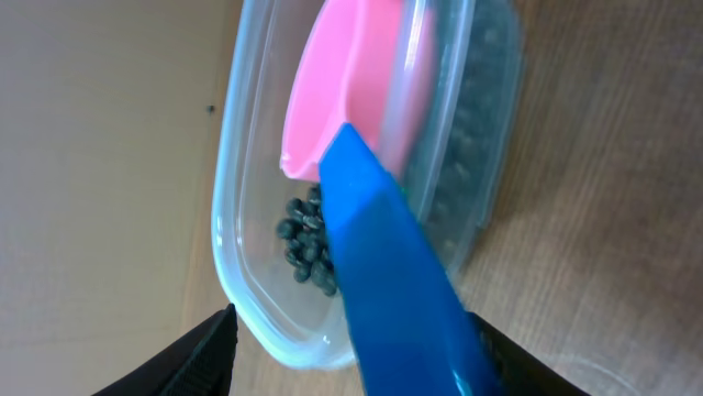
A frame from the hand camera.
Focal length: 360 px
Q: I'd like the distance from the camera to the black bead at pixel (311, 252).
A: 157 millimetres
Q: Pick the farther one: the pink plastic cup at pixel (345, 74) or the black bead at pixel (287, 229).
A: The black bead
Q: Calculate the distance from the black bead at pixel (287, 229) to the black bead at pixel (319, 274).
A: 35 millimetres
